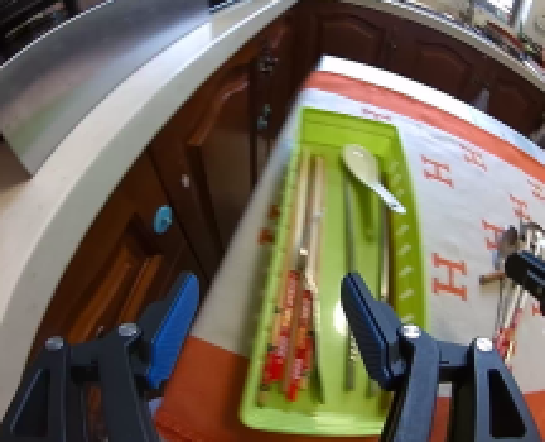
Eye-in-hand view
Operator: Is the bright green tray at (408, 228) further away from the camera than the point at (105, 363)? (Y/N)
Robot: Y.
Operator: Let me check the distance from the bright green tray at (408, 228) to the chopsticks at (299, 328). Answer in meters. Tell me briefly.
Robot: Looks like 0.126 m.
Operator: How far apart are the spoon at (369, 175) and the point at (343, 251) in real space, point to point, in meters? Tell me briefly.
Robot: About 0.090 m.
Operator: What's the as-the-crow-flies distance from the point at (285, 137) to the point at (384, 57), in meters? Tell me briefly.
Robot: Close to 0.746 m.
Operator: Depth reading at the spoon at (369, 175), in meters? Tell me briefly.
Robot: Close to 0.267 m.
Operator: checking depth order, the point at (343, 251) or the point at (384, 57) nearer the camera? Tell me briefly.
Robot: It looks like the point at (343, 251) is nearer.
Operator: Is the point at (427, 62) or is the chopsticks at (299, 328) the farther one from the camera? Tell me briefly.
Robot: The point at (427, 62), by depth.
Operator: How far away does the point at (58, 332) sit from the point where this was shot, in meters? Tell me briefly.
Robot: Estimated at 0.169 m.
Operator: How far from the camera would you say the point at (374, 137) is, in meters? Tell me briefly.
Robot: That's 0.287 m.
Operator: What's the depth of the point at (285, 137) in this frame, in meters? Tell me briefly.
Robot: The camera is 0.315 m from the point at (285, 137).
